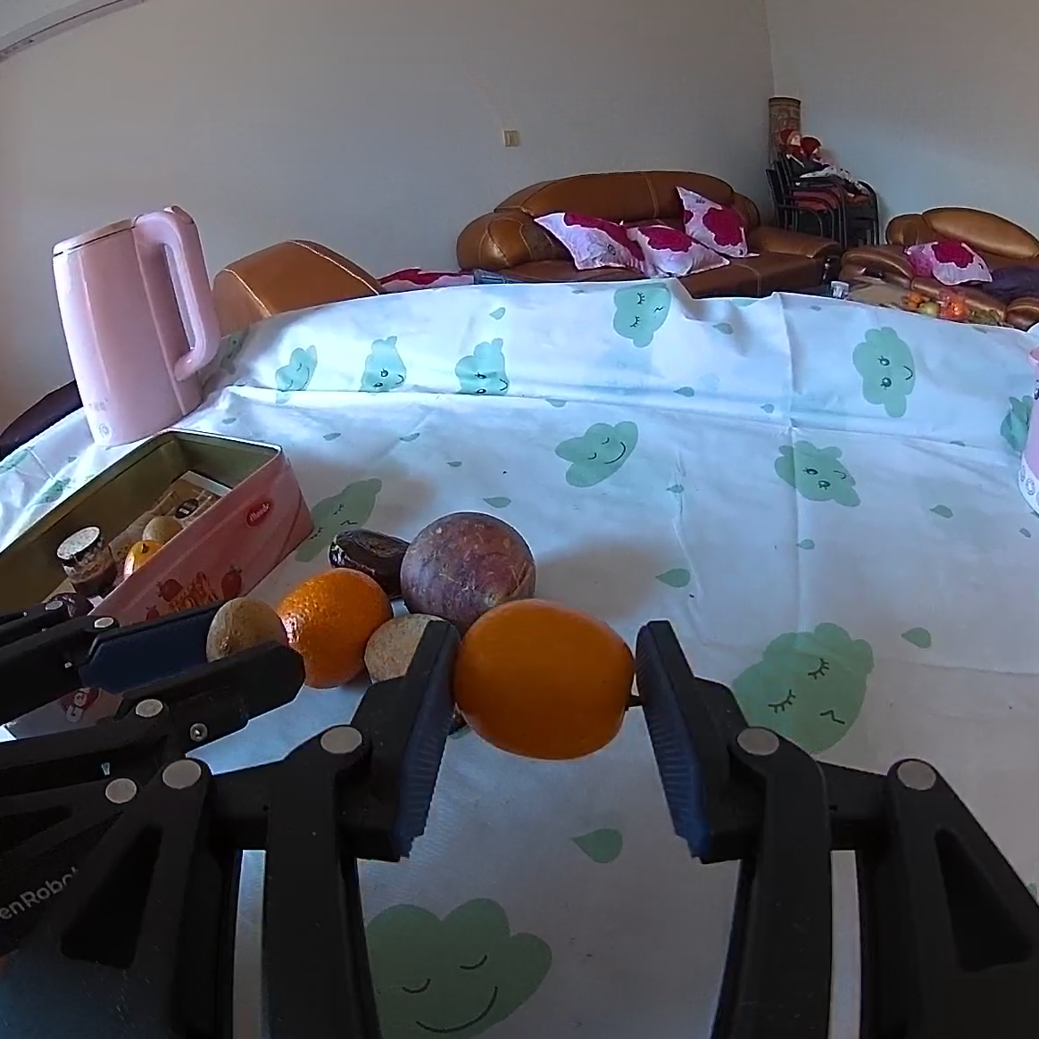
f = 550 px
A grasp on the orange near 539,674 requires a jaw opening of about 3.6 cm.
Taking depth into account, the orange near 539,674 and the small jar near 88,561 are 28.6 cm apart.
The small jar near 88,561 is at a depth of 23.0 cm.
